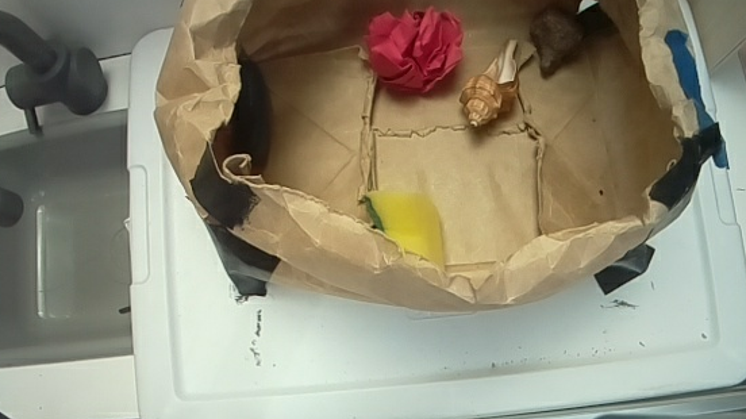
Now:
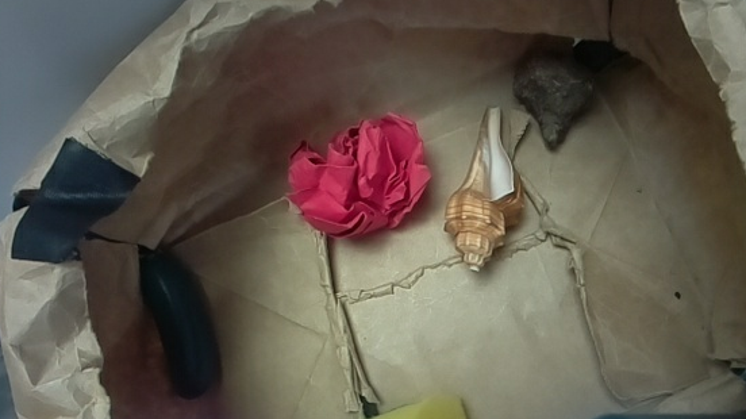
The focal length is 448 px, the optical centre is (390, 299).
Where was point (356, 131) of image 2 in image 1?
[422, 13]
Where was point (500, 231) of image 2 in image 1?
[497, 105]
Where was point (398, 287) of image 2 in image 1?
[415, 134]
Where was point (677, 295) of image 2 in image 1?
[601, 192]
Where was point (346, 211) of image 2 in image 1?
[402, 58]
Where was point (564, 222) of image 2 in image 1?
[539, 123]
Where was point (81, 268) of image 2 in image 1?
[251, 3]
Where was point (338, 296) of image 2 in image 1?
[372, 128]
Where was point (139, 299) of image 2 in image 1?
hidden
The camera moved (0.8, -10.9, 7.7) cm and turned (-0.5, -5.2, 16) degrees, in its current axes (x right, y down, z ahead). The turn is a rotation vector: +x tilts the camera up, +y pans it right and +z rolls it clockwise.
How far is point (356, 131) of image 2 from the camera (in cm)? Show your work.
Same point in image 1: (422, 13)
Lens distortion: too large to triangulate
Depth ≈ 19.0 cm
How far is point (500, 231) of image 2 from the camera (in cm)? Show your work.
Same point in image 1: (497, 105)
Lens distortion: small
Corrected for the turn = (497, 105) rotated by (0.5, 5.2, -16) degrees = (481, 68)
Disparity in y = 68 − 231 = -163 px
Pixels from centre = 68 − 299 = -231 px
Depth = (focal length × move down − pixels from centre × move ahead) ÷ disparity = (448 × (-10.9) − (-231) × 7.7) ÷ (-163) = (-4883.2 − (-1778.7)) ÷ (-163) = -3104.5 ÷ (-163) = 19.0 cm
